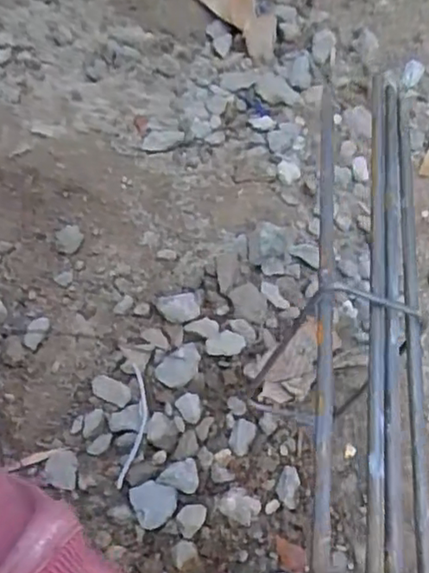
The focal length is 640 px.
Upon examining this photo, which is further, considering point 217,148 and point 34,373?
point 217,148

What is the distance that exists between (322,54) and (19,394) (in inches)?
22.01

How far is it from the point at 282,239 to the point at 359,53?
346 millimetres

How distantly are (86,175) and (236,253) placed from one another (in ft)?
0.567

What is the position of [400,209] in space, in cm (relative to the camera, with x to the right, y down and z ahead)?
(11.6, -4.7, 40.7)

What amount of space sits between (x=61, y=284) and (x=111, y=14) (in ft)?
1.318

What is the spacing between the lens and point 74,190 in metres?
0.654

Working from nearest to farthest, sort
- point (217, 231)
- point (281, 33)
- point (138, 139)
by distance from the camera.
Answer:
point (217, 231)
point (138, 139)
point (281, 33)

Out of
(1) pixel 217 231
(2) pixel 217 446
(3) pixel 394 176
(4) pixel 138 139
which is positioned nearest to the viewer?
(3) pixel 394 176

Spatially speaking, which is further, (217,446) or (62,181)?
(62,181)

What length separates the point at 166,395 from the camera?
56.1 centimetres

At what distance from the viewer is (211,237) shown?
2.058 feet

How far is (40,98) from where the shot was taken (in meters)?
0.728

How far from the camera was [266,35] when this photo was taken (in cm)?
82.7

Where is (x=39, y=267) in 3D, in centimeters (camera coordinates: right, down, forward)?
(-17.3, -1.7, 63.0)

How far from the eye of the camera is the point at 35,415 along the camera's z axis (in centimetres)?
55.4

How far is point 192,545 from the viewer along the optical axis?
1.635ft

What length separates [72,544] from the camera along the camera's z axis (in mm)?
290

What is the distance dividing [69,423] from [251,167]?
1.079ft

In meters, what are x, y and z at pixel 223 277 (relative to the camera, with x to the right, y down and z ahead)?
(0.009, -0.007, 0.613)

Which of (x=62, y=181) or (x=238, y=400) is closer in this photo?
(x=238, y=400)

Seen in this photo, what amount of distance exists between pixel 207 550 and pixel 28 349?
241mm

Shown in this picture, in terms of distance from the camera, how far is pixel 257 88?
30.44 inches
